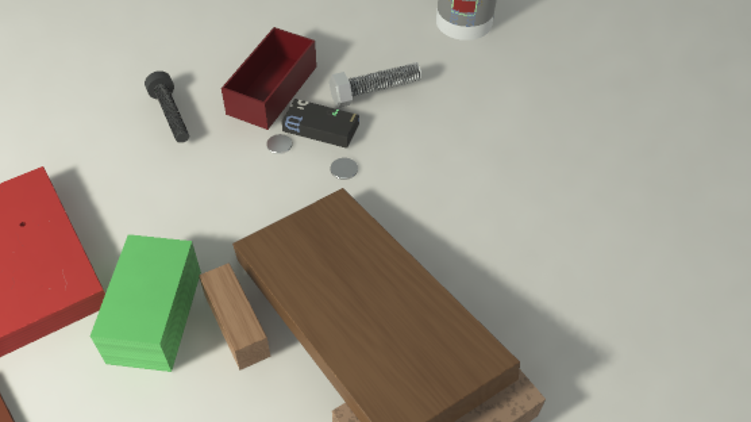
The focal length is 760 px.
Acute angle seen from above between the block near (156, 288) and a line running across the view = 84 degrees
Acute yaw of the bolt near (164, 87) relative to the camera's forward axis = 27 degrees
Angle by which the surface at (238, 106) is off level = 90 degrees
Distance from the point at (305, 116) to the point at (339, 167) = 2 inches
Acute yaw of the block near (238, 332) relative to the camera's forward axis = 30 degrees
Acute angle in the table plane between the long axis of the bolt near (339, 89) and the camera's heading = 68 degrees
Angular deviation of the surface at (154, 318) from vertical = 90 degrees
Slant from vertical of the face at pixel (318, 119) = 90 degrees
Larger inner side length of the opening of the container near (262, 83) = 3 inches
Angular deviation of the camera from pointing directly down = 38 degrees
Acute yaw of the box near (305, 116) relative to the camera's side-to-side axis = 19 degrees
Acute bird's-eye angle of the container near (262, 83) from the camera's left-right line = 65 degrees
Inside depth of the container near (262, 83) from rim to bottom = 1 inch
